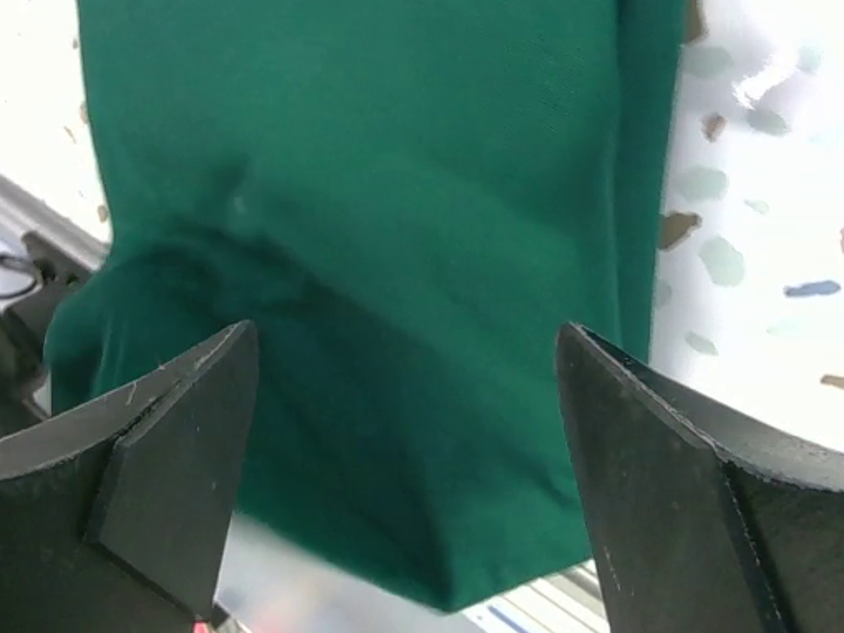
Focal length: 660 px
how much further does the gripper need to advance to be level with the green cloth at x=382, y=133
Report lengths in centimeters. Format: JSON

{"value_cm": 7.5}

